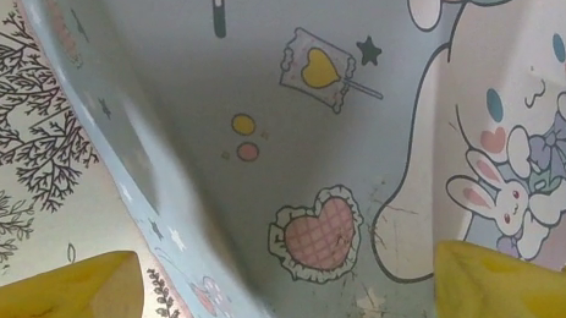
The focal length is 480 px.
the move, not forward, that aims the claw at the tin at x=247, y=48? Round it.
Go 1 cm to the left and 5 cm up.
